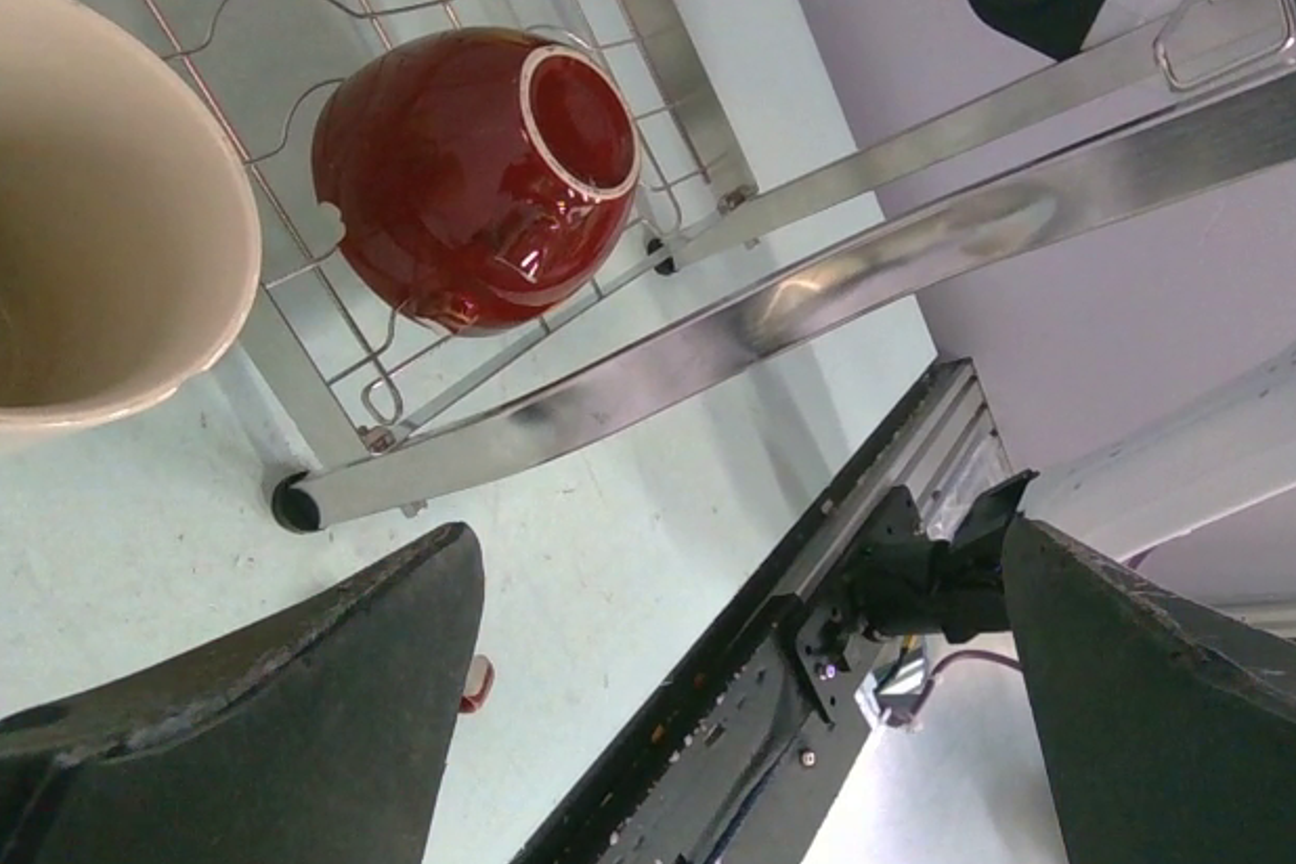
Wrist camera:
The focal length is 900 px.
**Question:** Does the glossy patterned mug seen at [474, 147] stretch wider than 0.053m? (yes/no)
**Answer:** yes

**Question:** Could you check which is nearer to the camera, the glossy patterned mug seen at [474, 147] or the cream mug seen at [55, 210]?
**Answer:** the cream mug

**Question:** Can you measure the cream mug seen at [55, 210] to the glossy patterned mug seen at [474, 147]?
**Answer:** 11.7cm

